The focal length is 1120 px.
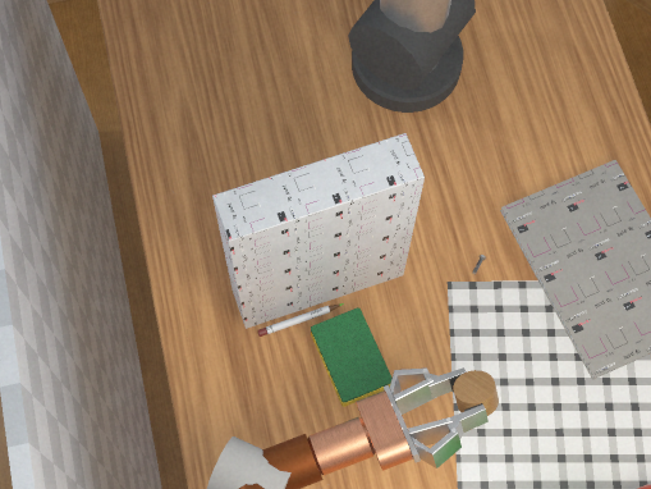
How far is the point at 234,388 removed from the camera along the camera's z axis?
131.5 centimetres

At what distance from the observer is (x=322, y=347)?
130.7cm

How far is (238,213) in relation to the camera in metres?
1.086

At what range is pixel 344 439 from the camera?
1.160m

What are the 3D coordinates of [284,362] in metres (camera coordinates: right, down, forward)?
(-0.049, 0.140, 1.327)

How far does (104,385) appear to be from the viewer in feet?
5.479

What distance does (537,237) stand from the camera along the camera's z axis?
1.377 meters

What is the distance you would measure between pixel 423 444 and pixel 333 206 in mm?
262

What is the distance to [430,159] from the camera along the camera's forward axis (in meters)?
1.426

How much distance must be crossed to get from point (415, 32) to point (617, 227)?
1.133 feet

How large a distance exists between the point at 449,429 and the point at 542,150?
1.455ft

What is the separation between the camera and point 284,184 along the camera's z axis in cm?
109.7

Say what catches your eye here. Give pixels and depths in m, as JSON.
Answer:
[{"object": "cylinder", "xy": [476, 391], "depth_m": 1.173}, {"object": "pen", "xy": [297, 320], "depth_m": 1.338}, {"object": "book", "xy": [605, 269], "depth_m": 1.363}]

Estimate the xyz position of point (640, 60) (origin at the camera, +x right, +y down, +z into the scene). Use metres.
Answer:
(0.716, -0.417, 2.569)
